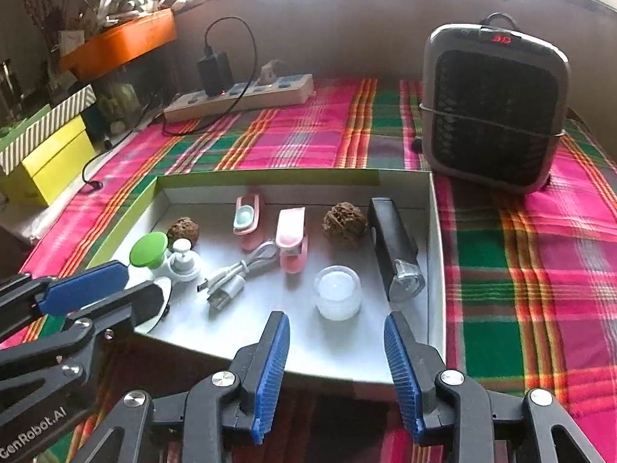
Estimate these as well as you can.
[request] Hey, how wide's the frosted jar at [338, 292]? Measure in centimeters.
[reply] Approximately 2.6 cm.
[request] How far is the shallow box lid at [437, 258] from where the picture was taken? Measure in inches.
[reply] It's roughly 6.3 in from the lens.
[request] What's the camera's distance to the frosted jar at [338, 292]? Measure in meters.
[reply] Approximately 0.167 m.
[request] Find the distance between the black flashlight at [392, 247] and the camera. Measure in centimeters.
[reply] 17.0 cm.
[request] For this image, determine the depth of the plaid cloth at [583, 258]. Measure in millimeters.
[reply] Depth: 178 mm.
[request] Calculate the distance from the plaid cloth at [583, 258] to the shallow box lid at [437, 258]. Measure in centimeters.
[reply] Approximately 13.8 cm.
